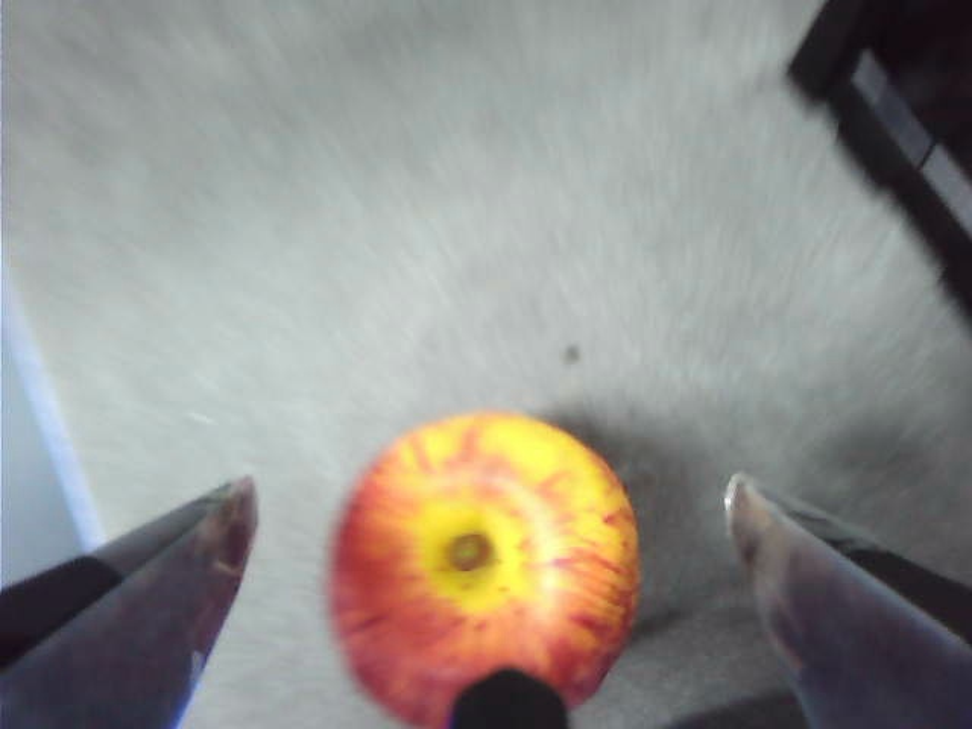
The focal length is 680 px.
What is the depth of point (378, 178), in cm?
22.1
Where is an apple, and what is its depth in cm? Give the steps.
Location: (483, 553)
Edges: (329, 591), (637, 541)
Size in pixels = √((637 − 329)² + (591 − 541)²) = 312 px
Real size ≈ 6.2 cm
Depth = focal length × real size / size in pixels = 680 × 6.2 / 312 = 13.5 cm
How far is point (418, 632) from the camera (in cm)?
13.1
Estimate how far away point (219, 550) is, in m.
0.114
